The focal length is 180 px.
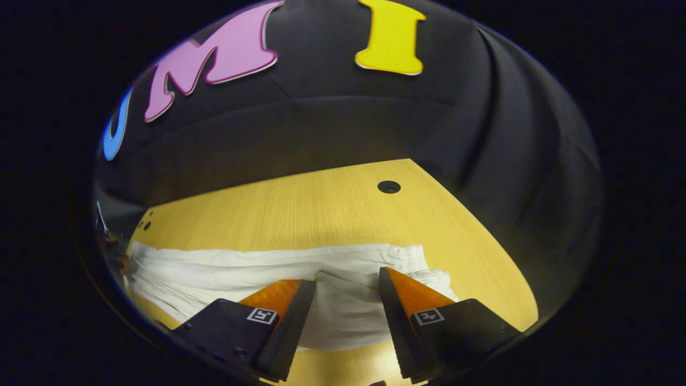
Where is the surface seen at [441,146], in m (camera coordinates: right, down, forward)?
(0.309, -0.183, 0.459)

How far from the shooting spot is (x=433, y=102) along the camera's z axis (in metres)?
0.340

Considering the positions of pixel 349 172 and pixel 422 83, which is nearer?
pixel 422 83

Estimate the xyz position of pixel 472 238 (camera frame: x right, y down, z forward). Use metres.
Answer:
(0.244, 0.090, 0.252)

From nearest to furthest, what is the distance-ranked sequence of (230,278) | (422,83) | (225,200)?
(230,278) < (422,83) < (225,200)

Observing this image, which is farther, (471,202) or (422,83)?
(471,202)

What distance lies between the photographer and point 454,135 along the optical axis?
0.420 m

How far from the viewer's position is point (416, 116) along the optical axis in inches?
14.87

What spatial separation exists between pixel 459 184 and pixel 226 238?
673 millimetres

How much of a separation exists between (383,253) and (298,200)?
254mm

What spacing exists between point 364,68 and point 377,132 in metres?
0.193

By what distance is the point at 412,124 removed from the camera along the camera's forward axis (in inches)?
15.72

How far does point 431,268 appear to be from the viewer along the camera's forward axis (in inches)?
8.65

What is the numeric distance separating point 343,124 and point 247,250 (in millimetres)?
373

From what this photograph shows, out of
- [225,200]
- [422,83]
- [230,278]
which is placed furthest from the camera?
[225,200]

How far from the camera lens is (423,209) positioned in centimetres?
34.6

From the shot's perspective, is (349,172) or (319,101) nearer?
(319,101)

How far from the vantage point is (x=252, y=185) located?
46.6 cm

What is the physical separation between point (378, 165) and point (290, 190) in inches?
10.66

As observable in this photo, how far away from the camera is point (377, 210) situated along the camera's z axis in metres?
0.359

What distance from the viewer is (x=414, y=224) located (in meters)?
0.311

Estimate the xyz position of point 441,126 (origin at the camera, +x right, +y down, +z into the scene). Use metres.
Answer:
(0.286, -0.234, 0.407)

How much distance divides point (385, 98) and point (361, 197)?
0.891 feet
